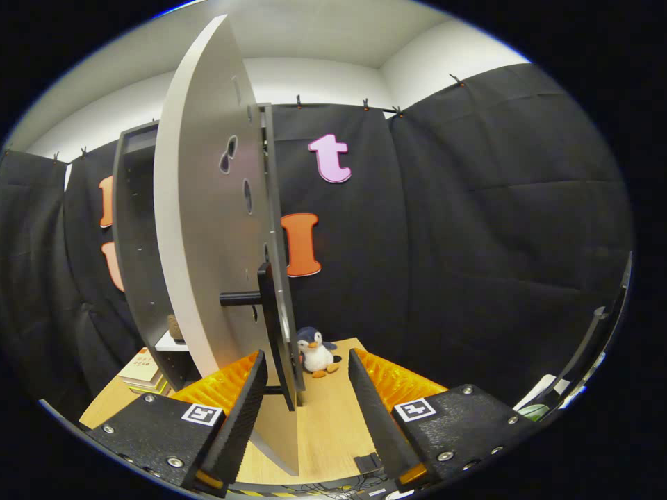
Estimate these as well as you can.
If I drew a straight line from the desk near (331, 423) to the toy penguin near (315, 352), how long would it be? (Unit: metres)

0.320 metres

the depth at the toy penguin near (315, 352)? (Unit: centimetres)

72.4 centimetres

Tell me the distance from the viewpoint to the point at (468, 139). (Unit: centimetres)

62.3 centimetres

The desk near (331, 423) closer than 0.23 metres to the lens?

No

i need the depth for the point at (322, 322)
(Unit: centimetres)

100.5 centimetres

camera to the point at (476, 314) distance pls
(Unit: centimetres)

71.9 centimetres

